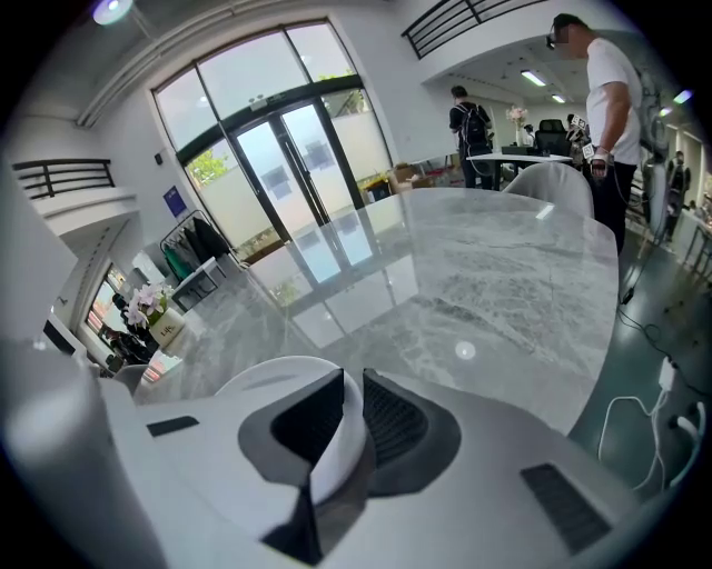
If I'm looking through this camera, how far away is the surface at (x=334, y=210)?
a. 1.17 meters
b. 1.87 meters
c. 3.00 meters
c.
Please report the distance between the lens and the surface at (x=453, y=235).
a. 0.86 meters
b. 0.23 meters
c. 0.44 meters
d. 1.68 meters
b.
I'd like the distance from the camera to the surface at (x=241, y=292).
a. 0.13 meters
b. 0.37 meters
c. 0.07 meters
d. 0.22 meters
b.
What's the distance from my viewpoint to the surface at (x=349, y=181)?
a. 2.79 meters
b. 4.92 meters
a.
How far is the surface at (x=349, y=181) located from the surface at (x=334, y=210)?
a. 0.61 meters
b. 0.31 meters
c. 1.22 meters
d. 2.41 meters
a.
